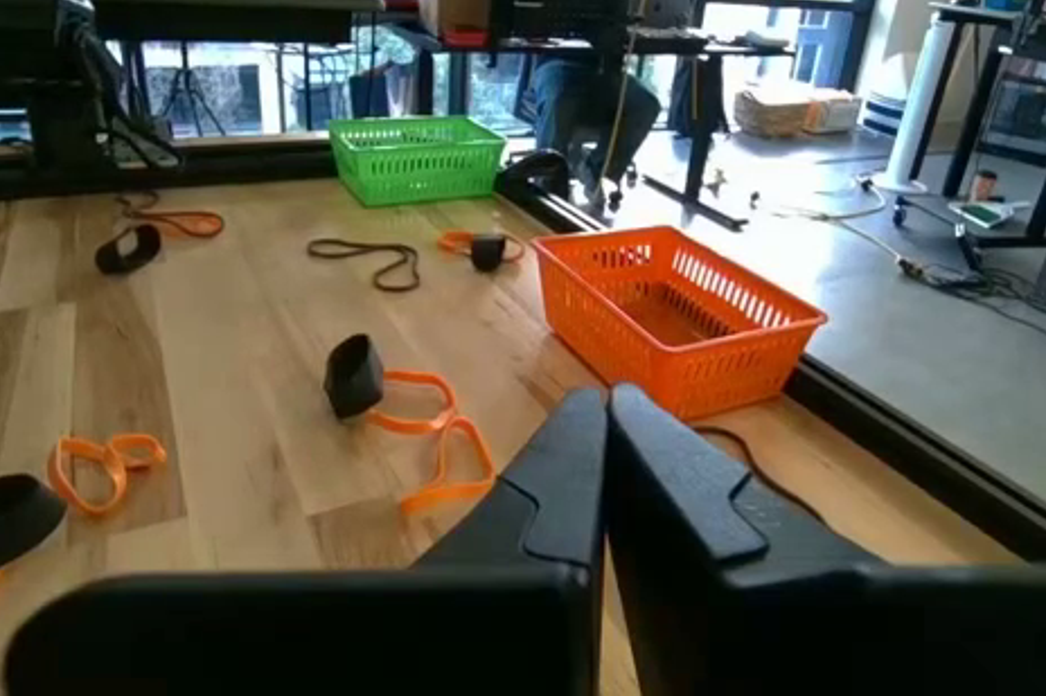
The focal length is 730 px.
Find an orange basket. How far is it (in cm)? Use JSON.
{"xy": [675, 314], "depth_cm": 49.6}
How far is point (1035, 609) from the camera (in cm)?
3.4
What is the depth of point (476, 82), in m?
3.448
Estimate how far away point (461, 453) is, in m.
0.355
